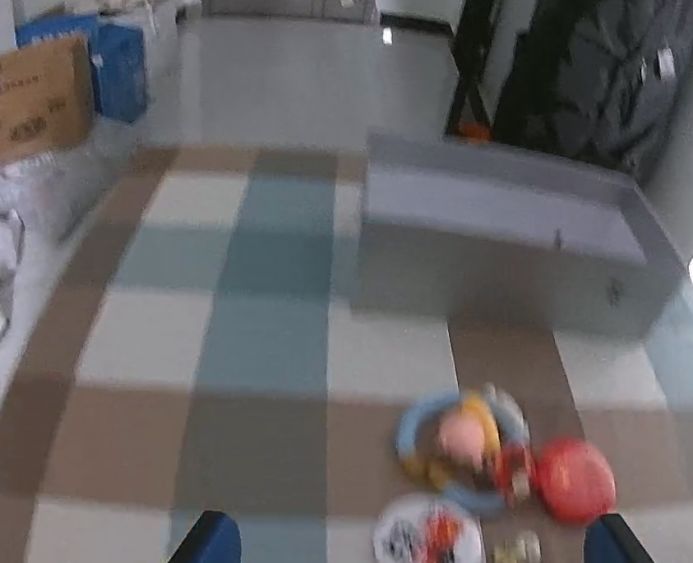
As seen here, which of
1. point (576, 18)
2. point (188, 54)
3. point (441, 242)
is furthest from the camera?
point (188, 54)

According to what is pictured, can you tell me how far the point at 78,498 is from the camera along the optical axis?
176 millimetres

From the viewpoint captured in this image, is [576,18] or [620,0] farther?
[576,18]

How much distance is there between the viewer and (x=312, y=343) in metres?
0.25

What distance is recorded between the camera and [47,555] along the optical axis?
15.6 centimetres

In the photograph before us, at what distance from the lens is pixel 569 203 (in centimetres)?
31.8

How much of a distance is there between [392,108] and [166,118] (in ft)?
2.22

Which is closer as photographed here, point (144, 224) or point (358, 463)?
point (358, 463)

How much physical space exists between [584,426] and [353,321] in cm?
13.1

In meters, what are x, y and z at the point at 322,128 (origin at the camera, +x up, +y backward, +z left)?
(0.430, -1.375, 0.073)

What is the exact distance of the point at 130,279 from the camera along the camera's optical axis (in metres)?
0.27

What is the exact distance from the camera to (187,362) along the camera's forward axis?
0.23m

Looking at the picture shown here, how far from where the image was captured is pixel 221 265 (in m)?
0.29

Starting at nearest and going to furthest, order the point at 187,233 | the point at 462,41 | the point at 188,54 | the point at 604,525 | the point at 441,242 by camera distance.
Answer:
the point at 604,525, the point at 441,242, the point at 187,233, the point at 188,54, the point at 462,41

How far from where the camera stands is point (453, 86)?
177.5 centimetres

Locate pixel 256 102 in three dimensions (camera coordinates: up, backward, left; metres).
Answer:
(0.557, -1.479, 0.280)

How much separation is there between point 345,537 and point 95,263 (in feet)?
0.71

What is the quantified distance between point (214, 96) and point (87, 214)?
66.8 cm

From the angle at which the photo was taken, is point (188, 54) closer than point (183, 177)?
No

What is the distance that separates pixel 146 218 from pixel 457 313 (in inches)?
8.16

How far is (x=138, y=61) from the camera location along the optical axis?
4.124 feet

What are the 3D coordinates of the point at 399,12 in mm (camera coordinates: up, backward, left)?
(1357, -2268, -213)

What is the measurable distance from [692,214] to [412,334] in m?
0.41
